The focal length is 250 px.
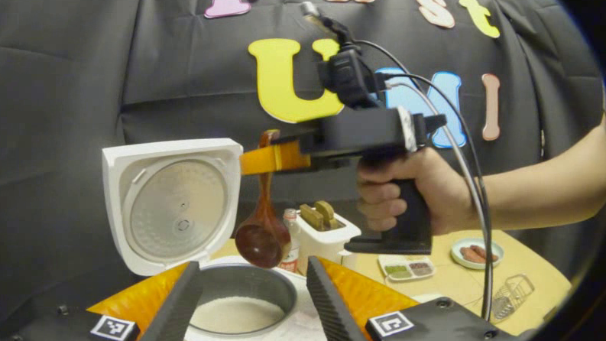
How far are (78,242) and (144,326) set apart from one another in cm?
77.0

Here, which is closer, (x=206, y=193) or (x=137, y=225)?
(x=137, y=225)

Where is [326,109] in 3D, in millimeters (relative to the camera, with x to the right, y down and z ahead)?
(85, -227, 791)

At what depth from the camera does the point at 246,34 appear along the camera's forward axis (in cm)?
72.5

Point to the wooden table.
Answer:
(450, 288)

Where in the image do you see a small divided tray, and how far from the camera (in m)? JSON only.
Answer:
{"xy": [406, 267], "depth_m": 0.663}

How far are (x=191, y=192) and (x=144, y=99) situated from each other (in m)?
0.616

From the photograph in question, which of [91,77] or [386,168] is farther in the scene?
[91,77]

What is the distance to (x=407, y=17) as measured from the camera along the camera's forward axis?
2.454 feet

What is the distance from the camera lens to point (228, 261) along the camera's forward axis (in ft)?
1.555

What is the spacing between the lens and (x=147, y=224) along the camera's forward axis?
12.01 inches

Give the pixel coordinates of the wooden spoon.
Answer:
(261, 238)

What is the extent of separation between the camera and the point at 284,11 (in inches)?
28.60

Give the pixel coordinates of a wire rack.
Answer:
[512, 296]

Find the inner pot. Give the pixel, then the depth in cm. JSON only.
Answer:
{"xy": [240, 314], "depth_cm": 42.0}

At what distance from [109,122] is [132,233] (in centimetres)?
61.9

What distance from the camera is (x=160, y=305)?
8.1 centimetres

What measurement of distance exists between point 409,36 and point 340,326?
1035 millimetres

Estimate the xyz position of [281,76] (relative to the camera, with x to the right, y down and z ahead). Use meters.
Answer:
(-0.061, -0.355, 0.754)

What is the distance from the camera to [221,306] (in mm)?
436

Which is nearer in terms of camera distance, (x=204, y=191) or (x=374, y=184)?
(x=374, y=184)

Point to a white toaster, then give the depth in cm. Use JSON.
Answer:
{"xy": [324, 234], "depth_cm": 60.5}

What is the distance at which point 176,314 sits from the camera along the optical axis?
0.084m
